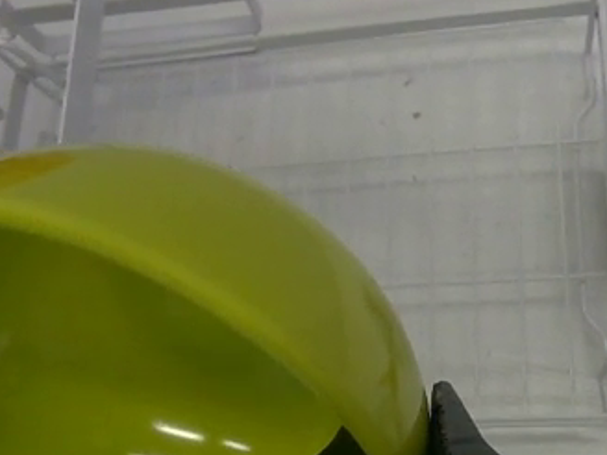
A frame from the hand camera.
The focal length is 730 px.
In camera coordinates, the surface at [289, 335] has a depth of 9.5 cm.
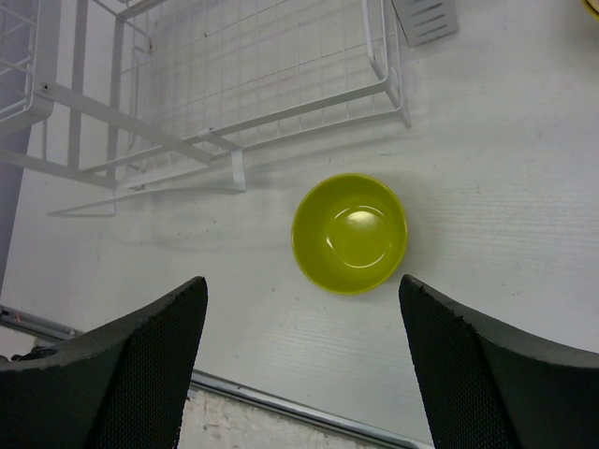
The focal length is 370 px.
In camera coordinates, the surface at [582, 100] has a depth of 31.2 cm.
